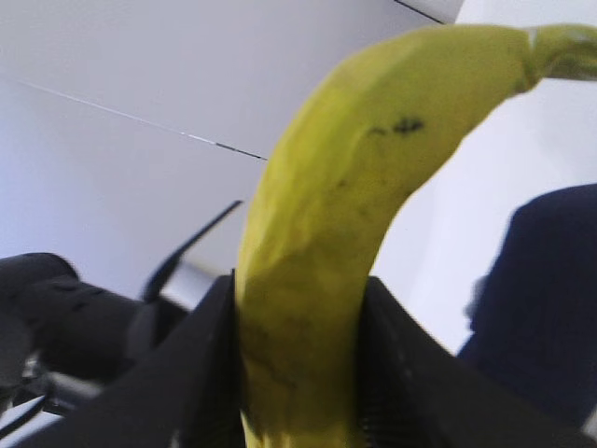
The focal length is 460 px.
sensor-to-point at column 465, row 214 distance (meters)	0.479
sensor-to-point at column 366, row 380 distance (meters)	0.098
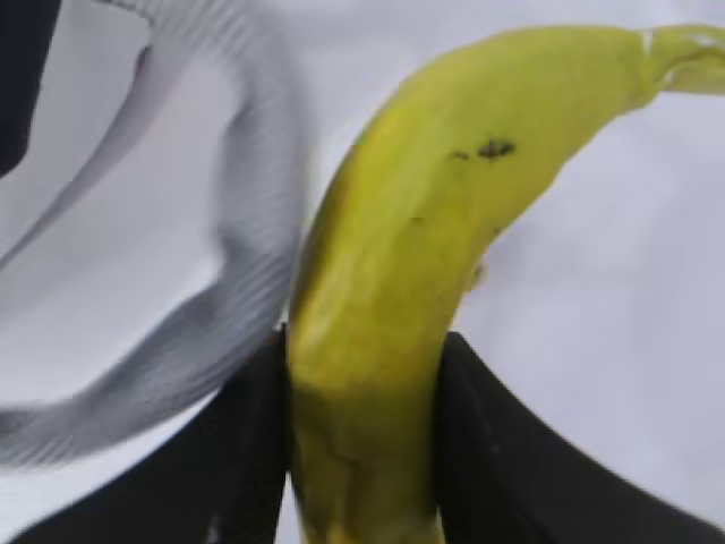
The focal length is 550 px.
sensor-to-long curved yellow banana at pixel column 397, row 295 distance (meters)	0.090
sensor-to-point at column 88, row 275 distance (meters)	0.294
